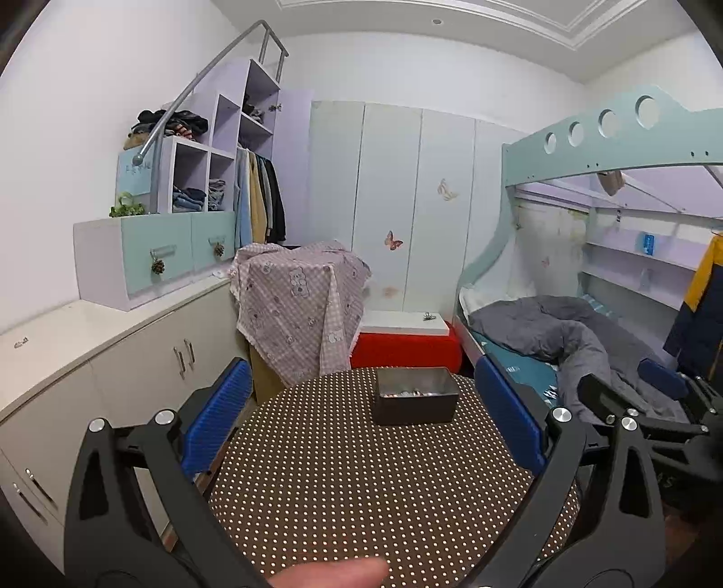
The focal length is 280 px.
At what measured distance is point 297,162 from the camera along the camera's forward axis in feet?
5.46

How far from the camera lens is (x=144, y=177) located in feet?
2.37

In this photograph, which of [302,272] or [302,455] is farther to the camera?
[302,272]

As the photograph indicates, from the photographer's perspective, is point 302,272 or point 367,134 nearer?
point 302,272

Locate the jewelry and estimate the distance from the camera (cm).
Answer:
(409,393), 43.2 cm

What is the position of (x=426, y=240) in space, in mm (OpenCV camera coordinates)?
(429, -266, 1845)

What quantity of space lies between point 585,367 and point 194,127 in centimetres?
178.4

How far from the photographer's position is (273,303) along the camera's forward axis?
1210mm

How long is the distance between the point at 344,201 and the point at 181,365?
1.41m

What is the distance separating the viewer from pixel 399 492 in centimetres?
29.4

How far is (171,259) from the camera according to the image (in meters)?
0.83

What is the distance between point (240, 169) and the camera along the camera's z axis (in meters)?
1.26

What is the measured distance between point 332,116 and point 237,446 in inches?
75.04

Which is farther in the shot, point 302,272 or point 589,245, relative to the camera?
point 589,245

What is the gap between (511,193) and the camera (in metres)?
1.71

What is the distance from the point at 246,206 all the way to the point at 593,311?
2.12 m

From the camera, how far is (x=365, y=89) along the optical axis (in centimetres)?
162.7

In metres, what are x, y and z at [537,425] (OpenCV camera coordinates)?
(0.055, 0.046, 0.066)
